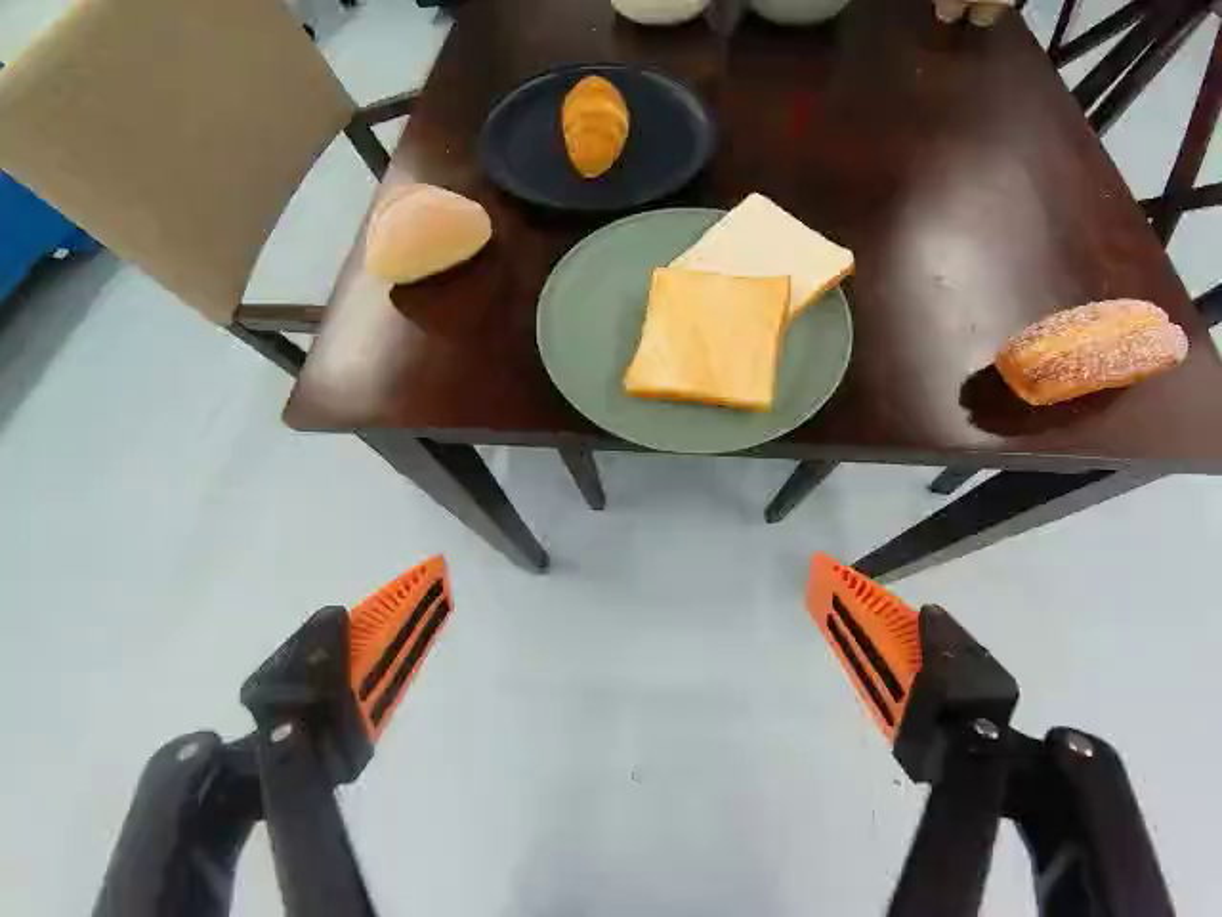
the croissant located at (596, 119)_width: 6.8 cm
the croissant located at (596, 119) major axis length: 10.1 cm
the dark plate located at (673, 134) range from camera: 49.2 cm
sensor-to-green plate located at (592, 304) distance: 39.5 cm
